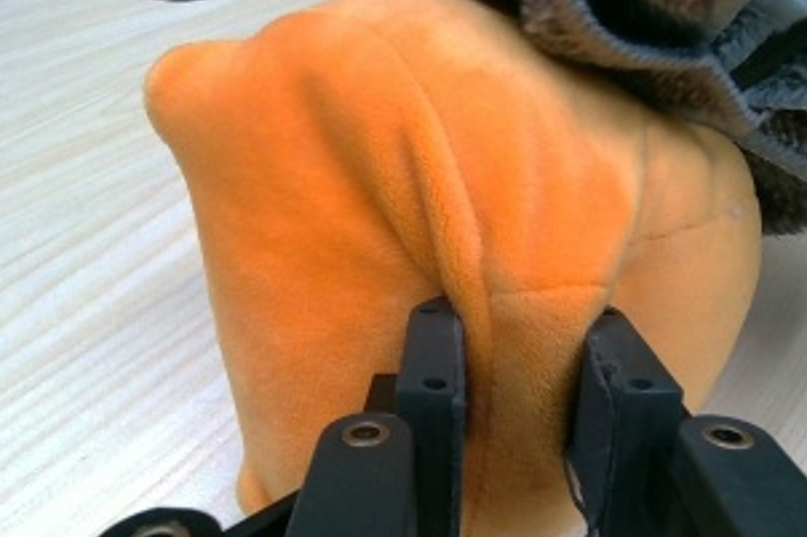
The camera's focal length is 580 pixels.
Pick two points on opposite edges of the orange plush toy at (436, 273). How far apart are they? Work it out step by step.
Physical size ≈ 11.1 cm
Opposite edges: (216, 325), (755, 198)
Size in the image = √((755 − 216)² + (325 − 198)²) = 554 px
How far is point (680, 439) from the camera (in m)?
0.071
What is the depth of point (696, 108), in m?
0.105
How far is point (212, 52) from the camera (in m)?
0.105
